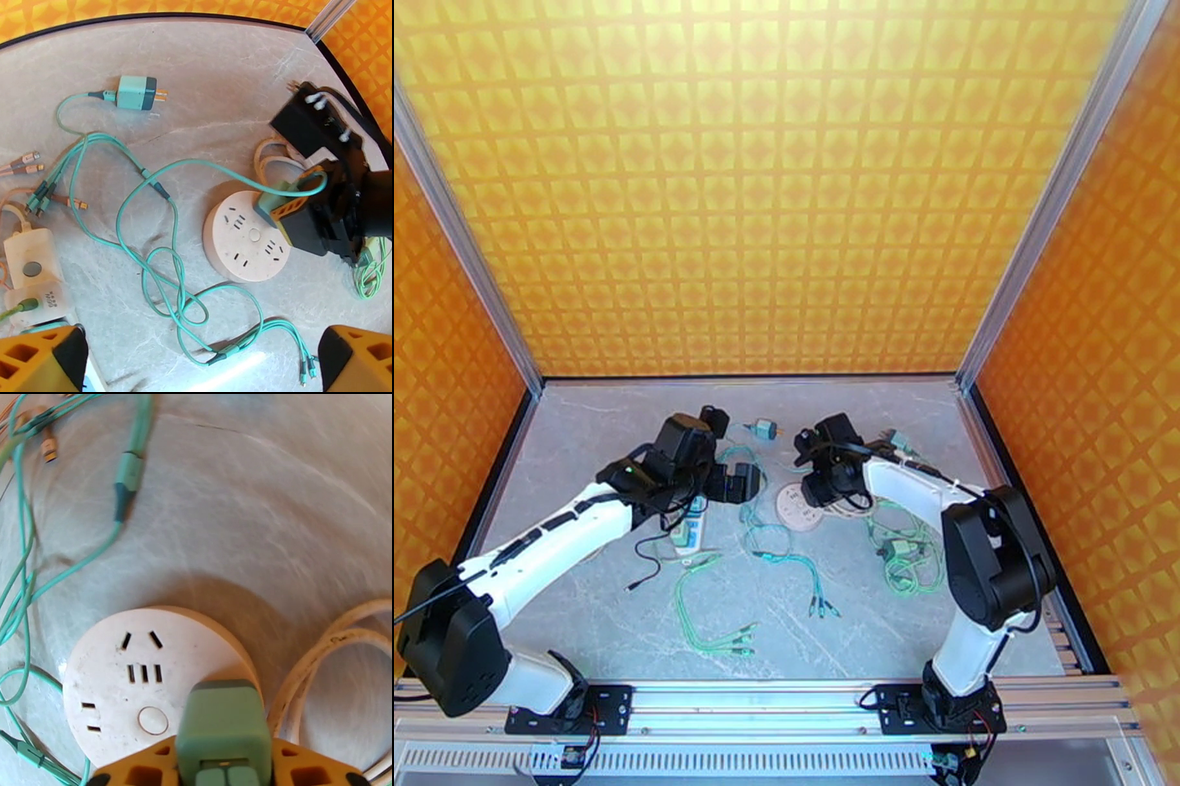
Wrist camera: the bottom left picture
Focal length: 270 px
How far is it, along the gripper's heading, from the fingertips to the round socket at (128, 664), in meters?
~0.028 m.
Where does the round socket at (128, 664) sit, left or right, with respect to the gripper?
Left.
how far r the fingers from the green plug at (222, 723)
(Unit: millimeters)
~26 mm.
